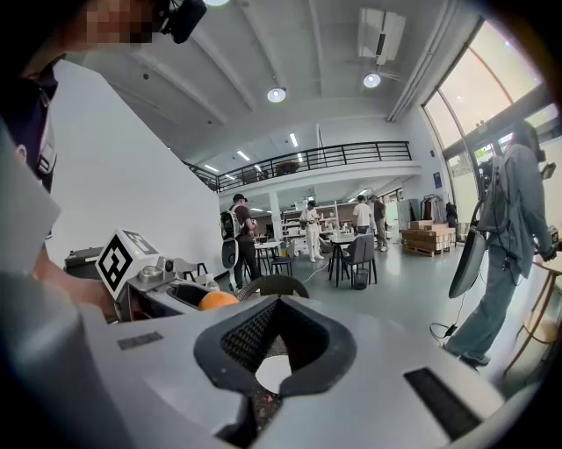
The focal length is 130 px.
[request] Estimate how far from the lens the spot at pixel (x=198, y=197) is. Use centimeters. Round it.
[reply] 243 cm
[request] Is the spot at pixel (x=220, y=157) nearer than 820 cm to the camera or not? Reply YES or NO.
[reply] YES
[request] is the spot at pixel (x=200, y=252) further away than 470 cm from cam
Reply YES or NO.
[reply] NO
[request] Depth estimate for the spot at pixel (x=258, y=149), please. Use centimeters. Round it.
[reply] 585 cm
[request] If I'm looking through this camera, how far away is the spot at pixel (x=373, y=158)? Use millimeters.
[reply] 3685 mm
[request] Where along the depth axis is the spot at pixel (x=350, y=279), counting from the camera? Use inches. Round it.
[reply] 82 in
